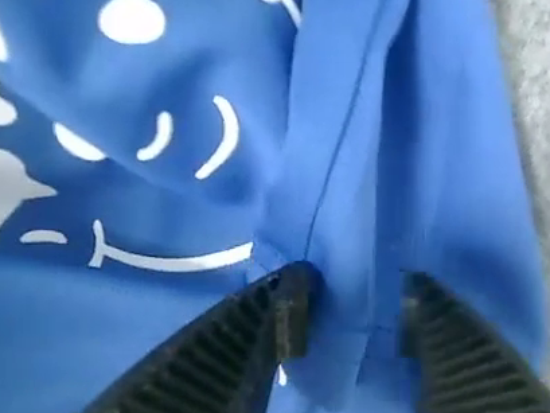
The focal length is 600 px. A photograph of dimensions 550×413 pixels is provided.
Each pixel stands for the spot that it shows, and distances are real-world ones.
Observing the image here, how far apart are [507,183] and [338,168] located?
0.119 ft

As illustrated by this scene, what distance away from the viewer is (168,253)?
0.141 meters

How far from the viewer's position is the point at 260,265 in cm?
13.8

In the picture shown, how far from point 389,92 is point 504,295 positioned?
0.170 feet

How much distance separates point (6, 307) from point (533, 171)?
123 mm

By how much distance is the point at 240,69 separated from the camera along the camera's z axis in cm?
12.7

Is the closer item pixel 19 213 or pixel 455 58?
pixel 455 58

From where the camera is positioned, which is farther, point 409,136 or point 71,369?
point 71,369

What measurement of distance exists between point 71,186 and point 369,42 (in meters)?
0.072

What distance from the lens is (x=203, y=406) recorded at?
94 mm

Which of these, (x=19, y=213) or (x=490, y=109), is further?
(x=19, y=213)

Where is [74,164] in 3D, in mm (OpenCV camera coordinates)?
(-43, -9, 138)

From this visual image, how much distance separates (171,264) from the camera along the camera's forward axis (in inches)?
5.57

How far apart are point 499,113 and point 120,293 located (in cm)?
9.3

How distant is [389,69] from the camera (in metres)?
0.123

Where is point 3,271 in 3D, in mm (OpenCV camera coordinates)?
(-60, 14, 144)

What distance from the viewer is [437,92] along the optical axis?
0.122 meters

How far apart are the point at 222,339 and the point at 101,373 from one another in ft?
0.174

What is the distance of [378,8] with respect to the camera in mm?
118

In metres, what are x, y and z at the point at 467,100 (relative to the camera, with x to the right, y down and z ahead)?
(0.040, -0.022, 0.121)

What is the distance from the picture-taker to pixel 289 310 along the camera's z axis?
0.119 metres
